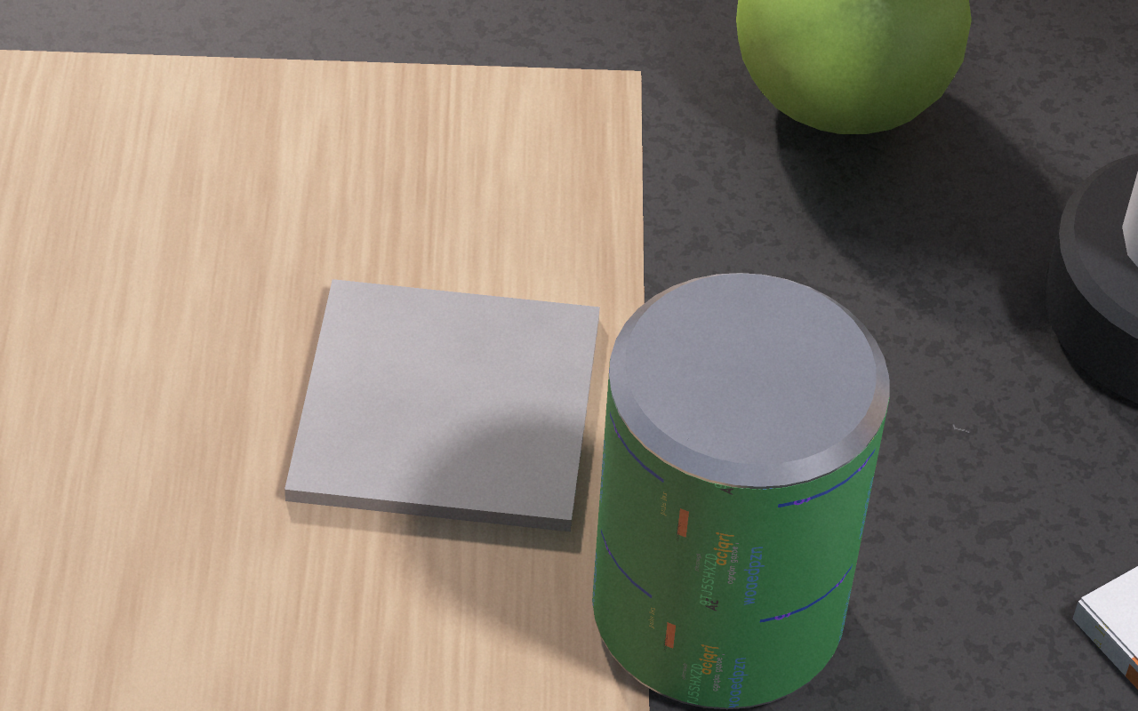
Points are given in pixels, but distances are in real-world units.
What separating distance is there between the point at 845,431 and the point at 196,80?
330 millimetres

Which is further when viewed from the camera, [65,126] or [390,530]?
[65,126]

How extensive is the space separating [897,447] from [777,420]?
0.147 meters

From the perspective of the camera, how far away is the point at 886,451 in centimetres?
81.6

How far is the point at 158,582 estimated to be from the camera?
0.772 metres

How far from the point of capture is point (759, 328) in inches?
27.51

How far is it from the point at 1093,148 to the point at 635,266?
0.559 ft

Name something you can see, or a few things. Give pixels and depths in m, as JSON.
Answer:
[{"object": "tile", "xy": [446, 405], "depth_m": 0.813}]

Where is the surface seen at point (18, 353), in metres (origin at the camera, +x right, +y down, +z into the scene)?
(-0.173, -0.001, 0.828)

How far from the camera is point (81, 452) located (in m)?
0.803

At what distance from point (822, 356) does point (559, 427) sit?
0.137 metres

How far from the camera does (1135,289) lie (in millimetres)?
816

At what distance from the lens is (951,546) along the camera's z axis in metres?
0.792

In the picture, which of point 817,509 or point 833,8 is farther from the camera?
point 833,8

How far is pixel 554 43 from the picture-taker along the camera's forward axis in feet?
3.059

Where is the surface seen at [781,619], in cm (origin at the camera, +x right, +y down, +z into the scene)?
(5.8, 7.2, 71.6)

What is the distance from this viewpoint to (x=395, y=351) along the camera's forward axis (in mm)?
827

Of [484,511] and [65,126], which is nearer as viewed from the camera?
[484,511]
